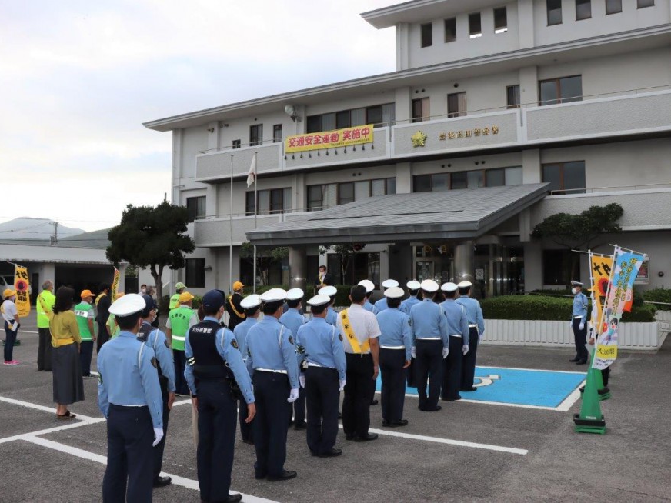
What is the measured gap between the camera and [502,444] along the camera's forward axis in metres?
7.04

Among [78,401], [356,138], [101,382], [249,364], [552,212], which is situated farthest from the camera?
[356,138]

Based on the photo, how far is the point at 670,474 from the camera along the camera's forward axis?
19.4ft

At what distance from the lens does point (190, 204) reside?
33.1 meters

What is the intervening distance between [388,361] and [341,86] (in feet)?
69.7

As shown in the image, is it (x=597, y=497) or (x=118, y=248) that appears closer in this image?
(x=597, y=497)

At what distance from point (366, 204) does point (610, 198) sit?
963 centimetres

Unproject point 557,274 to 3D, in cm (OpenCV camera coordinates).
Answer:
(904, 95, 2313)

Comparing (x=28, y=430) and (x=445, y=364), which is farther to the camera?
(x=445, y=364)

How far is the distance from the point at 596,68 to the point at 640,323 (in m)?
12.3

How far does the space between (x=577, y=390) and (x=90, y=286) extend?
4710cm

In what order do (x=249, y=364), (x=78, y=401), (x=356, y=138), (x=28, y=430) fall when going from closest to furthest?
1. (x=249, y=364)
2. (x=28, y=430)
3. (x=78, y=401)
4. (x=356, y=138)

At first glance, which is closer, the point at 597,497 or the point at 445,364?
the point at 597,497

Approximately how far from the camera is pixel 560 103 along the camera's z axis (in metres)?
23.3

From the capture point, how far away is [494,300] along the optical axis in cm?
1756

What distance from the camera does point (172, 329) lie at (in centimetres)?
960

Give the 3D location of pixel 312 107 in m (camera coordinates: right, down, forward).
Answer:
(-1.18, -7.51, 29.46)

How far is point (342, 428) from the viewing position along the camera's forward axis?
25.9 ft

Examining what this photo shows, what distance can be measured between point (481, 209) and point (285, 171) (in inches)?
514

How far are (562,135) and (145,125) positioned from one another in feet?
76.5

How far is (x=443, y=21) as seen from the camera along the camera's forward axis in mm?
27372

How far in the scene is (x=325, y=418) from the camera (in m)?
6.69

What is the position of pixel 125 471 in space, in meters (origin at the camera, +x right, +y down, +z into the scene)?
(-1.70, 1.77, 4.57)
